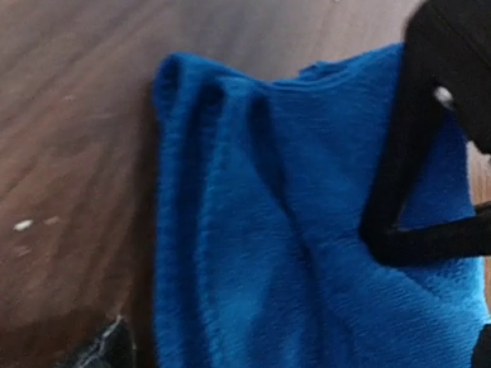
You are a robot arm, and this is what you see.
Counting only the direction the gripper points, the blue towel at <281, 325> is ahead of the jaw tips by 2.2 centimetres.
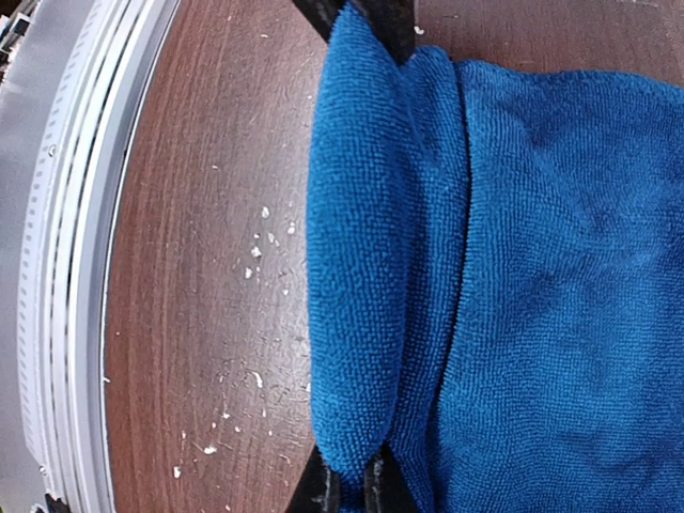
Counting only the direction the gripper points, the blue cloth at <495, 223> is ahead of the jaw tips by 1.9 centimetres.
